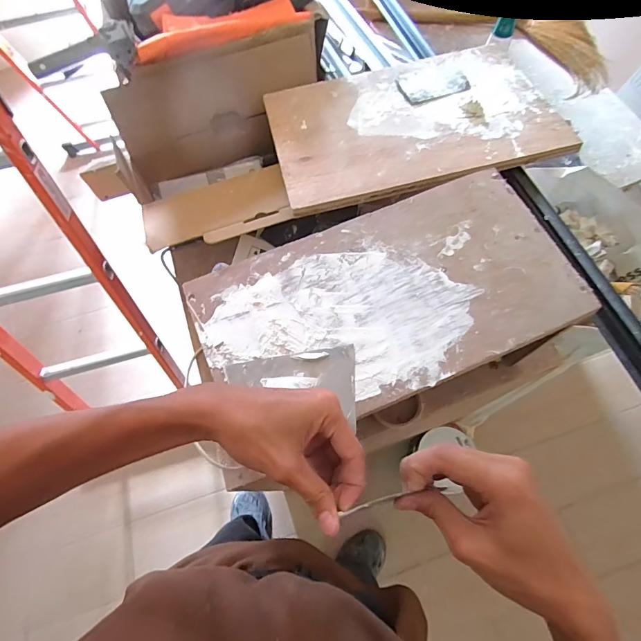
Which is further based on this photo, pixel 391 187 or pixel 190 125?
pixel 190 125

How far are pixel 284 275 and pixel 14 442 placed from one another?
0.317 metres

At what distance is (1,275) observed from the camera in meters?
1.697

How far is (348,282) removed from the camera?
0.501 meters

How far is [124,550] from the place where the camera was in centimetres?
127.2

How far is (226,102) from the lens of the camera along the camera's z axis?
0.759m

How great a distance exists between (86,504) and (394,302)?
4.326 feet

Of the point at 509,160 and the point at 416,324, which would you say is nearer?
the point at 416,324

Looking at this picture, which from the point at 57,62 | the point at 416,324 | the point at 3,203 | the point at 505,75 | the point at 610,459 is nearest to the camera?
the point at 416,324

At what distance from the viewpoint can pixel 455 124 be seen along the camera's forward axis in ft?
2.213

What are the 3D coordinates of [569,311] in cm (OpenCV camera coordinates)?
(29.3, -1.0, 47.6)

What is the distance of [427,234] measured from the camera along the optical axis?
20.66 inches

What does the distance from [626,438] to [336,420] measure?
5.656 ft

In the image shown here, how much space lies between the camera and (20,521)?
1.215 meters

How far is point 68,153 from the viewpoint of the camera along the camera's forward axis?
184.2 cm

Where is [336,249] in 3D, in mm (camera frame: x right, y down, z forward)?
(20, -91, 519)

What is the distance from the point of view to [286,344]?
46.9cm

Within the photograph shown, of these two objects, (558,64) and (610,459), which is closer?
(558,64)

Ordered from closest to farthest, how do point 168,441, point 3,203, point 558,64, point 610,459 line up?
point 168,441 < point 558,64 < point 610,459 < point 3,203

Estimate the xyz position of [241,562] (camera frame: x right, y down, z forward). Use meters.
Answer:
(-0.084, 0.255, 0.427)

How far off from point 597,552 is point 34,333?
2282 millimetres

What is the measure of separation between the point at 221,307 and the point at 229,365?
7.6 centimetres

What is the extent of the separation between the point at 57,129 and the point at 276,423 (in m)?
2.108
